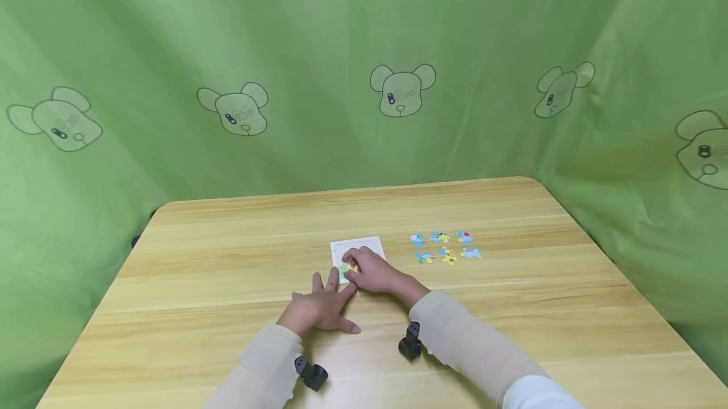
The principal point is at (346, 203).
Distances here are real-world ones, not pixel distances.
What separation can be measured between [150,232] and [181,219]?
6.9cm

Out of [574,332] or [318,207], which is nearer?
[574,332]

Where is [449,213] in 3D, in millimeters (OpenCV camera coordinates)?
(247, 27, 658)

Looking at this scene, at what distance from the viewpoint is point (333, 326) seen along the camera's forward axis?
17.11 inches

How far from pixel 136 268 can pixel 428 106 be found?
714 millimetres

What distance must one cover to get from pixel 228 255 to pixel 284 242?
123 millimetres

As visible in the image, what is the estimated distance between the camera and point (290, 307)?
1.320 feet

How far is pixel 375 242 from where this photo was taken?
598 mm

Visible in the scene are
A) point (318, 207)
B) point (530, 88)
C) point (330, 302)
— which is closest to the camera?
point (330, 302)

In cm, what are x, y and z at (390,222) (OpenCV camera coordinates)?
(10.3, 5.0, 64.5)

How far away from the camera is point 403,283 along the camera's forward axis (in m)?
0.439

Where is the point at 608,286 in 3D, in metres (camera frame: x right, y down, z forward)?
(0.491, 0.175, 0.515)

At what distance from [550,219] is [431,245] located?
0.984ft

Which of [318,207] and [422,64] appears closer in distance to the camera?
[422,64]

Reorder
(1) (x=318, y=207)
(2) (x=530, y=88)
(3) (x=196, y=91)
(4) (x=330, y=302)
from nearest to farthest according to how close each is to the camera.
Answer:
(4) (x=330, y=302)
(3) (x=196, y=91)
(2) (x=530, y=88)
(1) (x=318, y=207)

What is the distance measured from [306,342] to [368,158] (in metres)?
0.444

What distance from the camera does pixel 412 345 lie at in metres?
0.410

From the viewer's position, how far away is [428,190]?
0.725 meters

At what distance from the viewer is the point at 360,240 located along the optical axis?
604 millimetres

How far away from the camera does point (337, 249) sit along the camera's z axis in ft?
1.931

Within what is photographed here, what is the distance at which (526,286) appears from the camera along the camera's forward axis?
1.718 feet

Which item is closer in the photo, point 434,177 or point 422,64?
point 422,64

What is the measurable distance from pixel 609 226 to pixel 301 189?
26.62 inches
